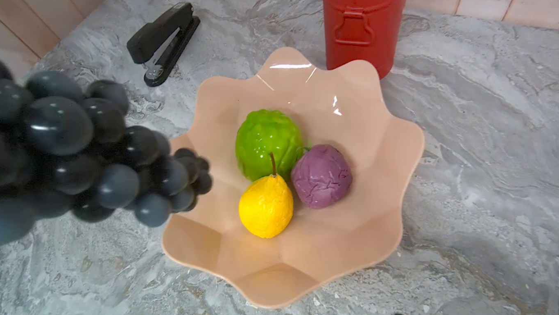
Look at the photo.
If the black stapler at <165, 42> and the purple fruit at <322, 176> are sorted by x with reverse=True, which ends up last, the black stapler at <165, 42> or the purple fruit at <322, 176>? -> the black stapler
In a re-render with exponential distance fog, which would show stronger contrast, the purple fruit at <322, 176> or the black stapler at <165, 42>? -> the purple fruit
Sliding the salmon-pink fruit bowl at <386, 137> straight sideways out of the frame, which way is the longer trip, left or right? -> left
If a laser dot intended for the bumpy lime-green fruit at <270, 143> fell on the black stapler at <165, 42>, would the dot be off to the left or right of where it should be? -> left
